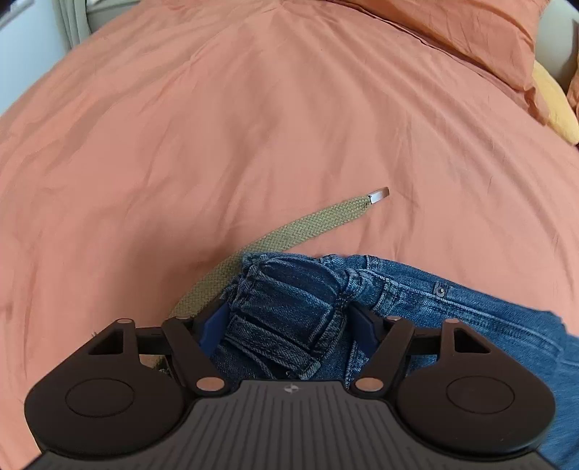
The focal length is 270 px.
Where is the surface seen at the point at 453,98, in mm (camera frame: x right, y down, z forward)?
(216, -192, 264)

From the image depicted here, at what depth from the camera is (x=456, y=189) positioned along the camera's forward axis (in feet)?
0.683

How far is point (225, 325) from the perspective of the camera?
12.7 centimetres

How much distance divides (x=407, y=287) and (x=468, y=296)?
0.050m

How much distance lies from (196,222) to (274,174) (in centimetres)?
6.8

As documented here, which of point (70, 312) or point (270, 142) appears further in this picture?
point (270, 142)

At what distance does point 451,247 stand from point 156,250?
8.60 inches

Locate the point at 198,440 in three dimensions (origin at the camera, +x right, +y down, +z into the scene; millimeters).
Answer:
(-19, 40, 41)

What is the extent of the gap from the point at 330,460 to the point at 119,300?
0.165 meters

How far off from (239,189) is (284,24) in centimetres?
29.9

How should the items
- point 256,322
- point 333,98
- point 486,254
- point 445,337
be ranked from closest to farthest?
point 445,337 < point 256,322 < point 486,254 < point 333,98

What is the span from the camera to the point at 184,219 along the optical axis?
0.174 m

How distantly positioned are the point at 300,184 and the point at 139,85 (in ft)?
0.720

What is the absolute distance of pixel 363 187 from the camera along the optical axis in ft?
0.647

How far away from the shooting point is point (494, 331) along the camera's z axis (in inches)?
5.46

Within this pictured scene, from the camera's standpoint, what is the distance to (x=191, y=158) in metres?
0.192

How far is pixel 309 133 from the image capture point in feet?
0.694

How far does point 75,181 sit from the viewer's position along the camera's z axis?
172 millimetres

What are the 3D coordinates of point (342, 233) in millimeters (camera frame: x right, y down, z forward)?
(36, -6, 182)

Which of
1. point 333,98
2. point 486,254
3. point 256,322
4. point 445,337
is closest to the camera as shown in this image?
point 445,337

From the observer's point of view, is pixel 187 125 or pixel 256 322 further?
pixel 187 125

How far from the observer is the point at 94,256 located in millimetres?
155

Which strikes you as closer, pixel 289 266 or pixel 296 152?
pixel 289 266
